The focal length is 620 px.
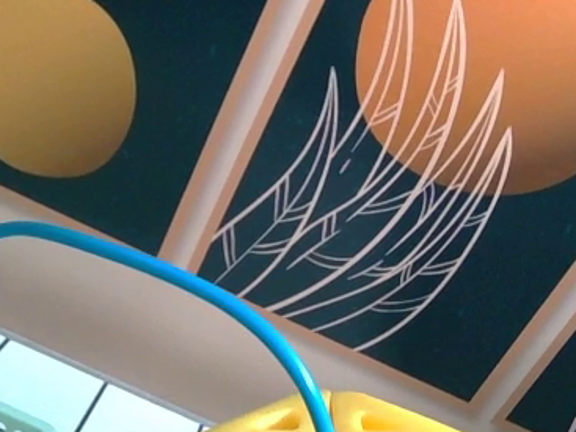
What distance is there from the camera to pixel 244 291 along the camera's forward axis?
0.617 metres

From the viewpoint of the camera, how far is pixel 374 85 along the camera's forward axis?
517 mm

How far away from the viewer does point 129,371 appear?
642 mm

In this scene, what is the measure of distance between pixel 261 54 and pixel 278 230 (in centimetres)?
16.3

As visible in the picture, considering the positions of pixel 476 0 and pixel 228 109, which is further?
pixel 228 109

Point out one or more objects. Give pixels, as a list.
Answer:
- thin blue cable [29, 226]

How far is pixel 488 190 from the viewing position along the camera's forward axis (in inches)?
21.29

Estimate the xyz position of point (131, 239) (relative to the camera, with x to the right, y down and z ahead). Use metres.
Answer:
(-0.151, 0.022, 0.610)

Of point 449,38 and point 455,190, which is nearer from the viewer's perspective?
point 449,38

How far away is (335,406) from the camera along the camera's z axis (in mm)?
88

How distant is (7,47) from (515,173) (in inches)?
18.02

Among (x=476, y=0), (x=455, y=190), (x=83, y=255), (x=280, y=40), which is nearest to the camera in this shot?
(x=476, y=0)

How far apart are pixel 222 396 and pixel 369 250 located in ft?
0.753

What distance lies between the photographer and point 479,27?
485 mm

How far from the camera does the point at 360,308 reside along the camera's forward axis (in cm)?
60.8

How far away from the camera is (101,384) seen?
60.3 centimetres

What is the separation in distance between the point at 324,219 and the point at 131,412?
254 mm

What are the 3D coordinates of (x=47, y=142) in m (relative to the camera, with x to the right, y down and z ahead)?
(-0.220, -0.068, 0.580)
